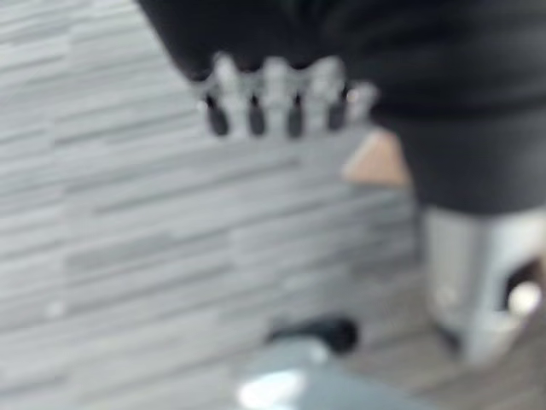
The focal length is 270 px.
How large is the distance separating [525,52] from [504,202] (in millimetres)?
43

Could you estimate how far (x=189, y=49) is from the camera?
0.280 feet

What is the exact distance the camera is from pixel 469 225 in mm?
88

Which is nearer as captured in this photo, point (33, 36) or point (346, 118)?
point (346, 118)

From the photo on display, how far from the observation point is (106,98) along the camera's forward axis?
1.973 ft

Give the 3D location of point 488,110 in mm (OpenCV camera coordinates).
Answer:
(60, -32, 77)

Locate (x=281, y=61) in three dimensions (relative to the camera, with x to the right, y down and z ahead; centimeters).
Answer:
(0.1, -5.5, 9.2)

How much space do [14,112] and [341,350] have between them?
0.852m

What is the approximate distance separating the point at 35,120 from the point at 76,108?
0.092 metres

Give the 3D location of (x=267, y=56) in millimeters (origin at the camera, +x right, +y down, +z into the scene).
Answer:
(-4, -54, 88)

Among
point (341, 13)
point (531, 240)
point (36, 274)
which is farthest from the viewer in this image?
point (36, 274)

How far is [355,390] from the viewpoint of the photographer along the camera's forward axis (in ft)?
0.767

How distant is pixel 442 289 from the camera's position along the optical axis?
148mm

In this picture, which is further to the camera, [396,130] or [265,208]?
[265,208]

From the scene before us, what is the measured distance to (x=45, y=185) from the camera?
54.1 cm

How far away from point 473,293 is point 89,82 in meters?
0.802

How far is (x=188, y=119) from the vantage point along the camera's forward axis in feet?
1.909

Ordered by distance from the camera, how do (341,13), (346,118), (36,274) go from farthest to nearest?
(36,274)
(346,118)
(341,13)

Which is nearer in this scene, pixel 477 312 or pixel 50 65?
pixel 477 312

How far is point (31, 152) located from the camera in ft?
1.849

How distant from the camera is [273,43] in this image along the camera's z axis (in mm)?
81

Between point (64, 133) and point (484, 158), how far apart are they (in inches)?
29.20
